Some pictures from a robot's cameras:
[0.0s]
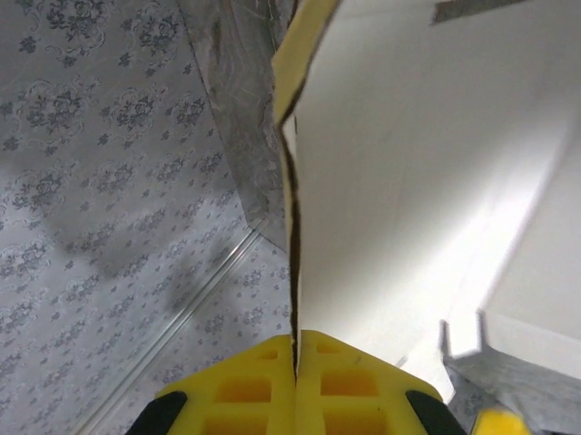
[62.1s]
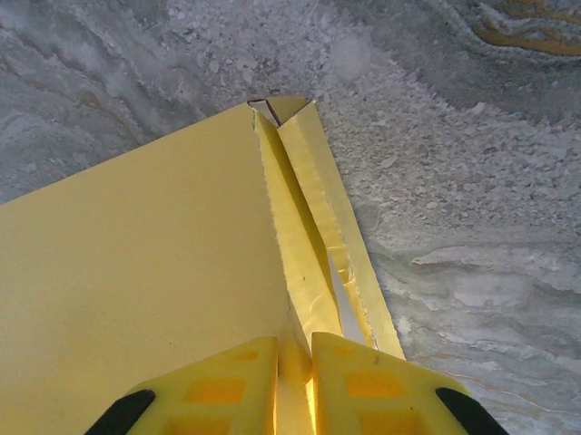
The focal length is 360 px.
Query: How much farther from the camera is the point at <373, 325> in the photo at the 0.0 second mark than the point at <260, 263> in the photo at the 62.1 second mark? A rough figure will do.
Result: 8 cm
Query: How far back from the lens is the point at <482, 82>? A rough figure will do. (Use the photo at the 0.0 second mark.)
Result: 15 cm
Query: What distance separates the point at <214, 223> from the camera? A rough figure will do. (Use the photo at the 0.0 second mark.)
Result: 70 cm
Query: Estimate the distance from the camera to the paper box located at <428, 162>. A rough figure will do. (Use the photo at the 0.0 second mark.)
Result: 15 cm
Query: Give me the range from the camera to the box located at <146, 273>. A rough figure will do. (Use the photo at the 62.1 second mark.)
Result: 12 cm
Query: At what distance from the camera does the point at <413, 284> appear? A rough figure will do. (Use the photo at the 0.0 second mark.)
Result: 18 cm
